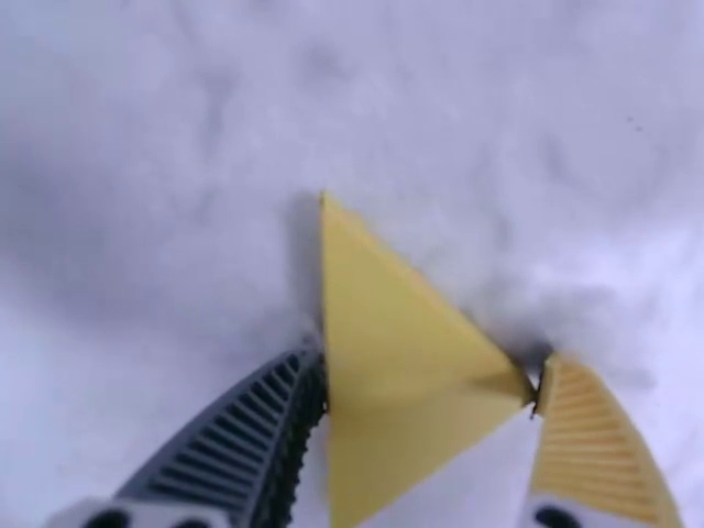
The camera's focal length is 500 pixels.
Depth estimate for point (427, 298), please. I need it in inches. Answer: Roughly 4.0 in.
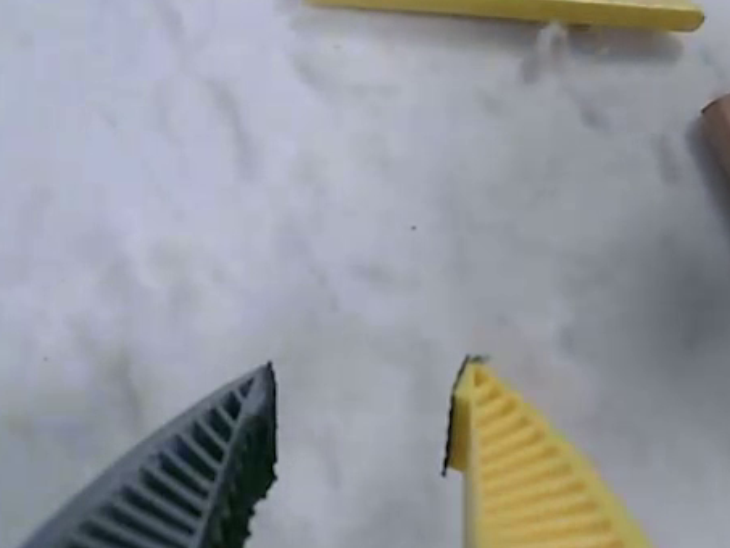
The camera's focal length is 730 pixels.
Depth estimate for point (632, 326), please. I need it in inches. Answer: Roughly 6.3 in.
